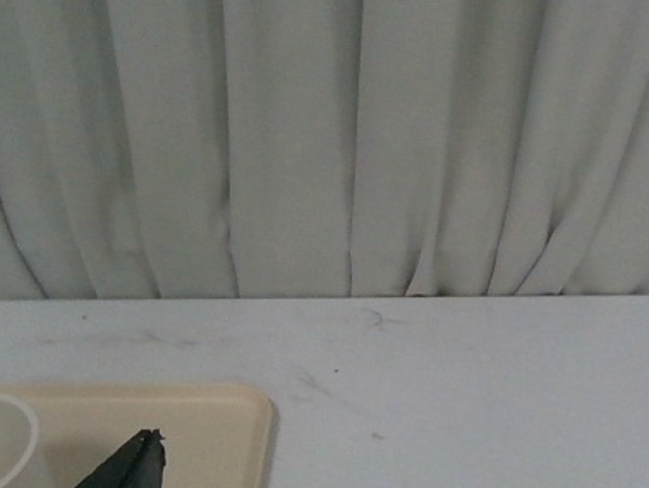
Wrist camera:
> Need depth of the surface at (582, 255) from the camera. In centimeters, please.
About 57.5 cm.
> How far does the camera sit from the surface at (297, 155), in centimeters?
Its depth is about 52.6 cm.
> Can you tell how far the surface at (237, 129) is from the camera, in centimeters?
50.7 cm.
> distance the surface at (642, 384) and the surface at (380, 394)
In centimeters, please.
Close to 20.2 cm.
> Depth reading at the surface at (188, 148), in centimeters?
Maybe 52.3 cm.
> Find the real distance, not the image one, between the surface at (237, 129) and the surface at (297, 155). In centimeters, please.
Around 5.0 cm, point to point.
